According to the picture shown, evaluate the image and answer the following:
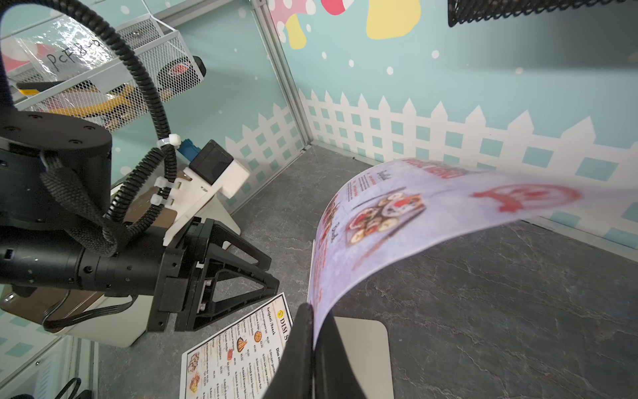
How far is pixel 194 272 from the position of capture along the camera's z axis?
0.186 meters

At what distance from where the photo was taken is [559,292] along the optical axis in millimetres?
301

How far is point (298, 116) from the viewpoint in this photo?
0.745 meters

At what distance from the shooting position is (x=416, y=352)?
0.306 meters

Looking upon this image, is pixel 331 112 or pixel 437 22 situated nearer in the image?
pixel 437 22

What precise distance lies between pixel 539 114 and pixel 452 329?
0.307 m

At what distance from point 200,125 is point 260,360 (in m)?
0.516

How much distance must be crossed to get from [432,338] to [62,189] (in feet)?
1.347

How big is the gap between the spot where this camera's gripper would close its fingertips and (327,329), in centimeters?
2.0

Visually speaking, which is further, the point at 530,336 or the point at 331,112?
the point at 331,112

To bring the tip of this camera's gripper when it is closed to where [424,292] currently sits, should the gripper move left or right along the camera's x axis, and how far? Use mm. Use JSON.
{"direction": "right", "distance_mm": 174}

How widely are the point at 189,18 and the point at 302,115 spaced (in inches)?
14.62

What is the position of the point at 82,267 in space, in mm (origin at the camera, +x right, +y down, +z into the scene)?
(-177, 53, 170)

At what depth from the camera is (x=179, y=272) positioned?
17.5 cm

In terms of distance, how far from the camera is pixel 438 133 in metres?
0.443

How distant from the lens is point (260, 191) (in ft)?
2.176

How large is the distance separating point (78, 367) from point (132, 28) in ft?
2.095

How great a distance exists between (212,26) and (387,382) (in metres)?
0.722

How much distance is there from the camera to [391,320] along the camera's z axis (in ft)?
1.117

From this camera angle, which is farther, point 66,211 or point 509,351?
point 509,351

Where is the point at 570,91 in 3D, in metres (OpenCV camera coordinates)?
(0.322, -0.119, 0.279)

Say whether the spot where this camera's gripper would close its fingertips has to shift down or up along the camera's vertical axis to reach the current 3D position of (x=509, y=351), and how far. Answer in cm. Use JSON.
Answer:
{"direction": "down", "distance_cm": 13.4}

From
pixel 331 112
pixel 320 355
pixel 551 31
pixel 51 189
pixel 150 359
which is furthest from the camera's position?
pixel 331 112

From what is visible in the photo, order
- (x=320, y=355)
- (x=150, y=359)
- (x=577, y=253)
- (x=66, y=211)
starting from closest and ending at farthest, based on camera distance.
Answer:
1. (x=320, y=355)
2. (x=66, y=211)
3. (x=577, y=253)
4. (x=150, y=359)

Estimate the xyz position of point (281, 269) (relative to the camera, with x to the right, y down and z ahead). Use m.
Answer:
(-0.067, 0.148, 0.463)

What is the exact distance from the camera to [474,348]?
0.954 ft

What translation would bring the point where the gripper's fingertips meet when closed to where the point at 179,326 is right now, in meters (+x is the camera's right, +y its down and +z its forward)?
(-0.108, 0.049, 0.084)
